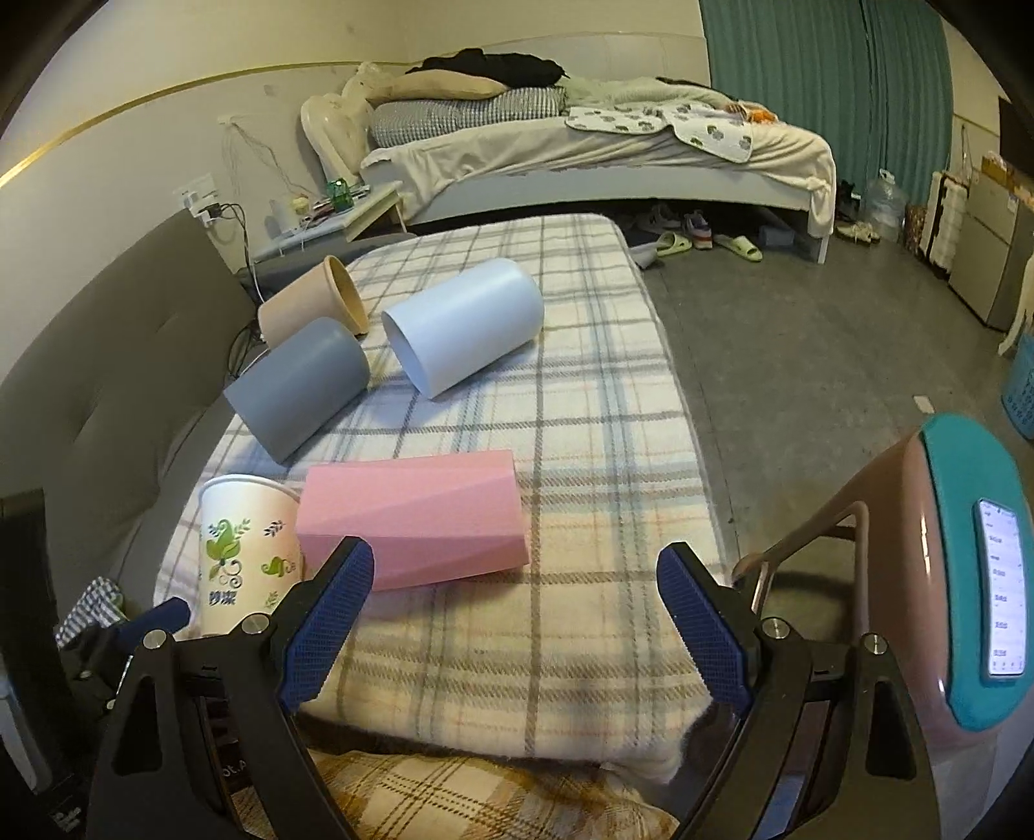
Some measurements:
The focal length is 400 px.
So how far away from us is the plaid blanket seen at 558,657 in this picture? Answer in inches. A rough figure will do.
6 inches

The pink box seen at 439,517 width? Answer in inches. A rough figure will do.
2 inches

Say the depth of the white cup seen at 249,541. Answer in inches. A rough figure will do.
6 inches

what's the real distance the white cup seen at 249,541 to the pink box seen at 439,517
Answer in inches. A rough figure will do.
4 inches

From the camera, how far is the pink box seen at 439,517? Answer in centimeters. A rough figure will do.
15 centimeters

